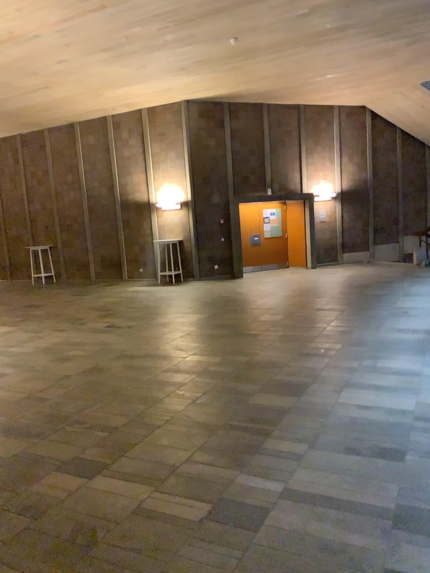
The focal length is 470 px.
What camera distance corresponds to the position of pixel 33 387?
15.7 ft

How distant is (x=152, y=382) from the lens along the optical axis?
15.4 feet

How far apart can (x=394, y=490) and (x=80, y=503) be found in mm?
1755

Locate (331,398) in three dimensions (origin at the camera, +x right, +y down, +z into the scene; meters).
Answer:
(0.98, 0.99, 3.98)

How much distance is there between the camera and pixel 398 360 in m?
4.83

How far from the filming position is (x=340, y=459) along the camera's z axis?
2984 mm

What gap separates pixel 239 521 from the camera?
2.44 meters

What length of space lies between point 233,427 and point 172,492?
908 millimetres

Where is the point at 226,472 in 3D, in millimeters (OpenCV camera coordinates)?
(75, 1185, 2928)

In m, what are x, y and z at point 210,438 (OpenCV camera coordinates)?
(-0.03, 1.14, 3.40)

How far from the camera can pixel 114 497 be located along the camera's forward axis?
2742 mm

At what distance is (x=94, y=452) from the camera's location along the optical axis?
3.30 m

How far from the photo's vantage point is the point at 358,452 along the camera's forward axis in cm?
305

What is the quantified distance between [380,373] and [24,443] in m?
3.14

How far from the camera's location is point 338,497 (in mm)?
2592
